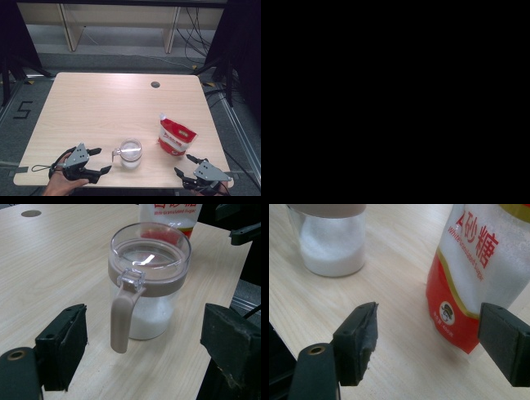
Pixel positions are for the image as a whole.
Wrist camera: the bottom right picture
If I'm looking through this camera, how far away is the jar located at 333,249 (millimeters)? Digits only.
201
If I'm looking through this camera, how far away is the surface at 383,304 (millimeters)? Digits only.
211
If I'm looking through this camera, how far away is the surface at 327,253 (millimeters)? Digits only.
203
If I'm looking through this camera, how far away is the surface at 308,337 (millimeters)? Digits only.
171
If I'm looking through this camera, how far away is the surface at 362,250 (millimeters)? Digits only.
230
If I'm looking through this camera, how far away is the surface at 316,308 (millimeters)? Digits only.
194
